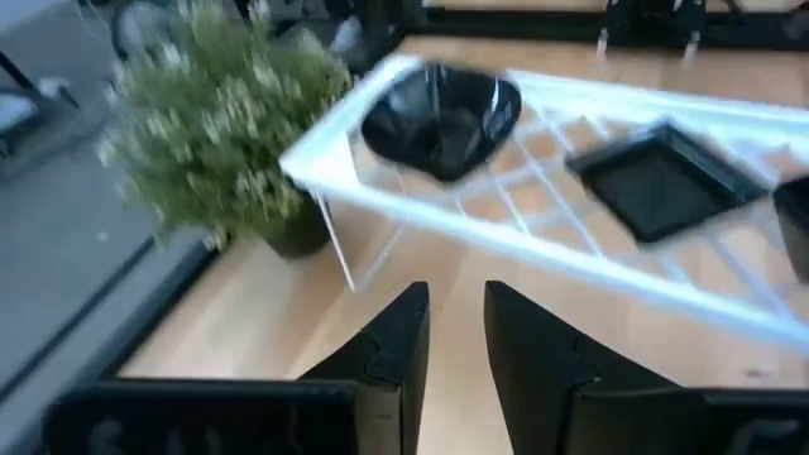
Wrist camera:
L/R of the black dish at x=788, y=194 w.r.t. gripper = Right.
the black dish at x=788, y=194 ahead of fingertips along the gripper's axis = 5.0 cm.
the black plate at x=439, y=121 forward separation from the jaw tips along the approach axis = 15.0 cm.
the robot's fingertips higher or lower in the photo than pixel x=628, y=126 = Lower.
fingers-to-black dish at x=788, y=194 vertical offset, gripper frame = Up: 1.7 cm.
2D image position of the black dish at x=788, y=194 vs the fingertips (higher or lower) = Higher.
